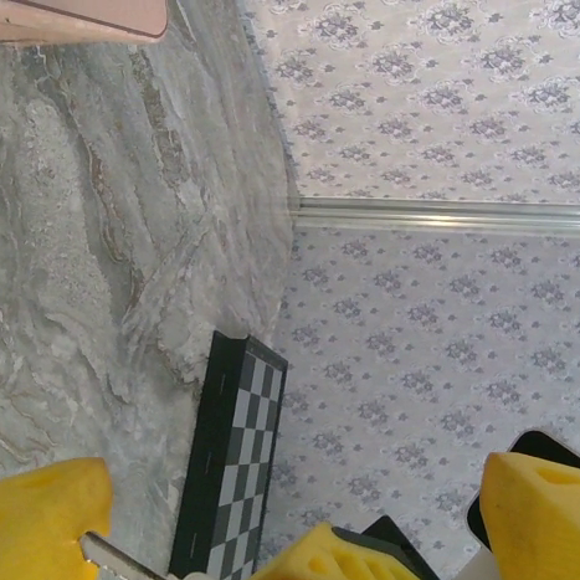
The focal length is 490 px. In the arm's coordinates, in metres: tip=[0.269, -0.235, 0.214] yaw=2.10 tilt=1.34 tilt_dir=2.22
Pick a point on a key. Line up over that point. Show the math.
Key: pixel (104, 555)
Where the gripper would land: left of the image
Error right in the image ≈ -0.015 m, after correcting for the viewing angle (in raw pixels, the point is right of the landing spot)
Error up in the image ≈ -0.011 m
Image right, in the arm's axes = (cos(yaw), sin(yaw)) = (cos(2.10), sin(2.10)) = (-0.505, 0.863)
Image up, in the arm's axes = (-sin(yaw), cos(yaw)) = (-0.863, -0.505)
Move = error right * image right + error up * image up = -0.015 * (-0.505, 0.863) + (-0.011) * (-0.863, -0.505) = (0.017, -0.007) m
Target = tip + move = (0.269, -0.235) + (0.017, -0.007) = (0.286, -0.242) m
Distance to move = sqrt(0.017^2 + (-0.007)^2) = 0.018 m
Lined up before moving (within 0.02 m)? 0.018 < 0.02, so yes
